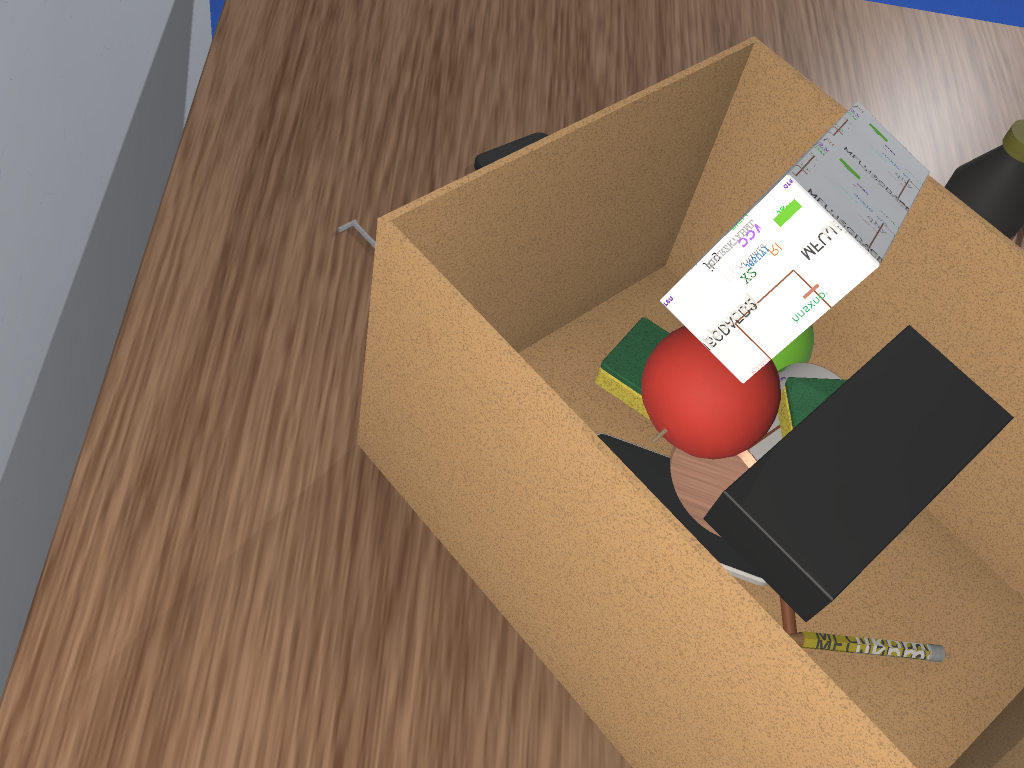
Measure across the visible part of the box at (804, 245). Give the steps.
Real size ≈ 6.0 cm
Opposite edges: (758, 199), (849, 290)
Apparent size = √((849 - 758)² + (290 - 199)²) = 129 px
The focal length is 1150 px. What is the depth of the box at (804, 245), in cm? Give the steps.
Distance = focal length × real size / apparent size = 1150 × 6.0 / 129 = 53.5 cm
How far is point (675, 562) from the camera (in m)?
0.53
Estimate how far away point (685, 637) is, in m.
0.56
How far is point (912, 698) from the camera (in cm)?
72.9
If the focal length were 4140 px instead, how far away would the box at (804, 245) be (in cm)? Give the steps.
Distance = focal length × real size / apparent size = 4140 × 6.0 / 129 = 192.6 cm
